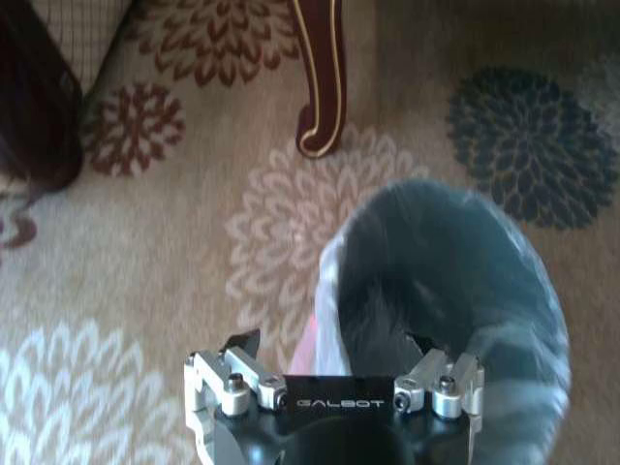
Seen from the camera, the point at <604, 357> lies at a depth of 0.520m.
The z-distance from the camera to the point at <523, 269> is 0.312m.
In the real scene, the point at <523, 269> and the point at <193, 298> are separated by 0.481m, point to point.
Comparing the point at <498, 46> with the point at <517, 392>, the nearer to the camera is the point at <517, 392>.
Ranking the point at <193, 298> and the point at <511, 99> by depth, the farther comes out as the point at <511, 99>.
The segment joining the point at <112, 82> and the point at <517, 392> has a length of 0.902m.
